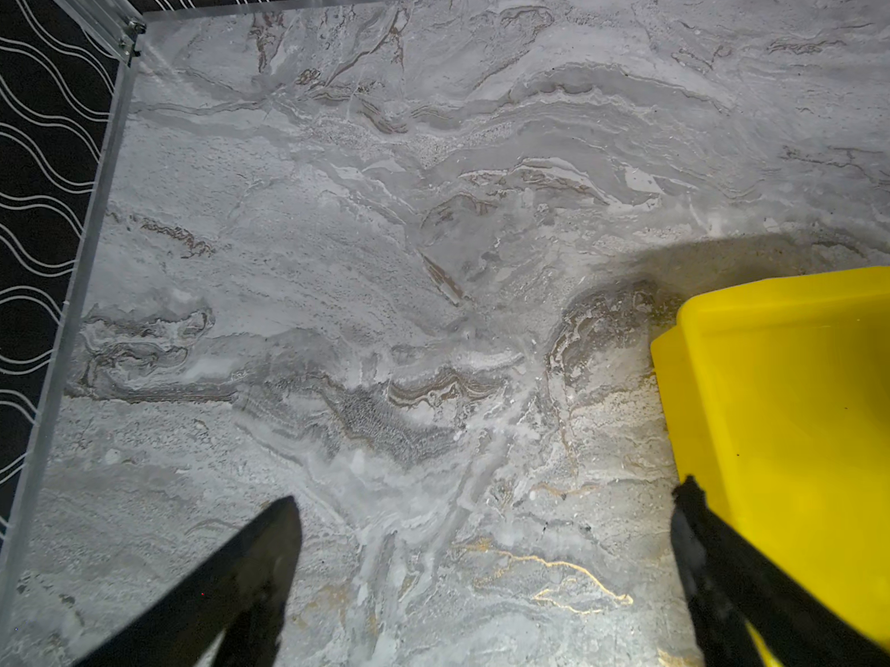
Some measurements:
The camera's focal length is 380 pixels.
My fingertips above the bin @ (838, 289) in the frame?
no

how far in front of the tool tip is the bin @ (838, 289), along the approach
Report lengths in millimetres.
143

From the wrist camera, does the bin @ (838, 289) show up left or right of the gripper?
right

